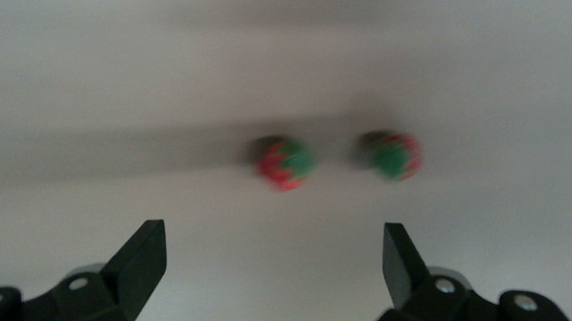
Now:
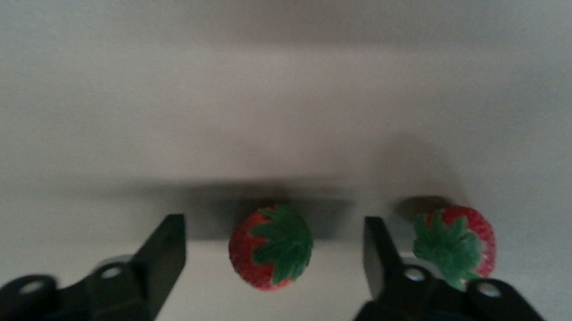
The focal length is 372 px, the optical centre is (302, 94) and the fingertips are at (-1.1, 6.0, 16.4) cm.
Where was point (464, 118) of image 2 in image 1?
[400, 75]
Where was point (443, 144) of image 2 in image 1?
[388, 93]
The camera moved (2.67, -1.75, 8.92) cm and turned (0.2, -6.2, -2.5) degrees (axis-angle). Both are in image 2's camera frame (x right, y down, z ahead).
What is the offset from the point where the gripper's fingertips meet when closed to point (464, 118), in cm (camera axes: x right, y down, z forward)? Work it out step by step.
In image 1: (400, 75)
Lens distortion: small
Corrected for the turn = (400, 75) rotated by (-0.2, 6.2, 2.5) degrees = (445, 81)
Disparity in y = 81 − 118 = -37 px
Pixels from centre = 81 − 94 = -13 px
Depth = (focal length × move down − pixels from centre × move ahead) ÷ disparity = (372 × (-1.75) − (-13) × 8.92) ÷ (-37) = (-651 − (-115.96)) ÷ (-37) = -535.04 ÷ (-37) = 14.5 cm
Right of the camera = (x − centre x) × depth ÷ focal length = (464 − 302) × 14.5 ÷ 372 = 6.3 cm
Down from the camera = (y − centre y) × depth ÷ focal length = (118 − 94) × 14.5 ÷ 372 = 0.9 cm
From the fingertips = (right, down, depth) − fingertips = (6.3, 0.9, 14.5) − (-1.1, 6.0, 16.4) = (7.4, -5.1, -1.9) cm
Between the fingers? no
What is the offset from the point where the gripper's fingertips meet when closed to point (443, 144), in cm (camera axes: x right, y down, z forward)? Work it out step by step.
In image 1: (388, 93)
Lens distortion: small
Corrected for the turn = (388, 93) rotated by (-0.2, 6.2, 2.5) degrees = (432, 99)
Disparity in y = 99 − 144 = -45 px
Pixels from centre = 99 − 94 = 5 px
Depth = (focal length × move down − pixels from centre × move ahead) ÷ disparity = (372 × (-1.75) − 5 × 8.92) ÷ (-45) = (-651 − 44.6) ÷ (-45) = -695.6 ÷ (-45) = 15.5 cm
Right of the camera = (x − centre x) × depth ÷ focal length = (443 − 302) × 15.5 ÷ 372 = 5.9 cm
Down from the camera = (y − centre y) × depth ÷ focal length = (144 − 94) × 15.5 ÷ 372 = 2.1 cm
From the fingertips = (right, down, depth) − fingertips = (5.9, 2.1, 15.5) − (-1.1, 6.0, 16.4) = (7.0, -3.9, -0.9) cm
Between the fingers? no
